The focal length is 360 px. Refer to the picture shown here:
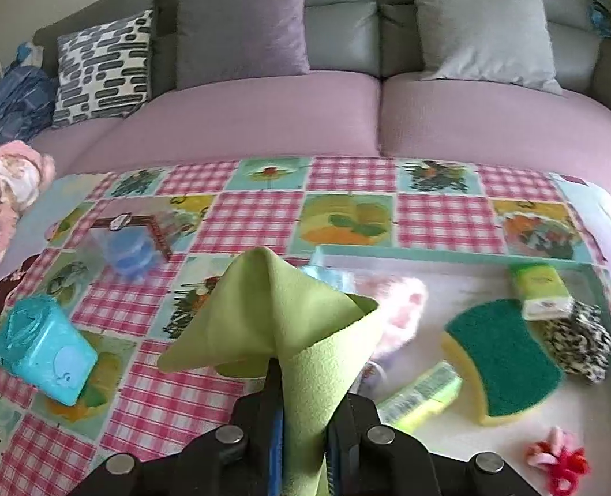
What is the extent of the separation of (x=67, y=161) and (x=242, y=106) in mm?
526

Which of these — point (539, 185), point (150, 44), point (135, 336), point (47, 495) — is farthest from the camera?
point (150, 44)

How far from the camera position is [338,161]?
20.50 inches

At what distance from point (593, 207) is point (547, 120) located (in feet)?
1.025

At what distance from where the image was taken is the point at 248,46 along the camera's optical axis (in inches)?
33.73

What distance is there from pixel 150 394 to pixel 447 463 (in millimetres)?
289

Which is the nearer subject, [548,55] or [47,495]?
[47,495]

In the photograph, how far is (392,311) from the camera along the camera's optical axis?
0.262 metres

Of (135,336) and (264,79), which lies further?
(264,79)

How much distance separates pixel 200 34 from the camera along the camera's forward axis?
2.821 feet

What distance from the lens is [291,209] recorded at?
451 mm

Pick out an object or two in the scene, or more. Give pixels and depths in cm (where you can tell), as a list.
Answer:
- teal box (42,348): 23.7 cm
- teal-rimmed tray (466,255): 31.5 cm
- green cloth (293,322): 10.9 cm
- checked tablecloth (201,408): 26.9 cm
- sofa (351,120): 67.3 cm
- red hair tie (561,457)

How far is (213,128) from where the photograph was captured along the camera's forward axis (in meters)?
0.696

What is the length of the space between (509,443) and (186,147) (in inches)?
27.15

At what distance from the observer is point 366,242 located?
38.9 centimetres

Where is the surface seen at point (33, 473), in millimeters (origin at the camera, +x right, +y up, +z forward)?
(-262, -211, 211)

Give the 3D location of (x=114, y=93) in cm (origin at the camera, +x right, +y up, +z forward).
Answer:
(-62.4, 52.4, 97.1)

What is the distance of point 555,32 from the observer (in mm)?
749
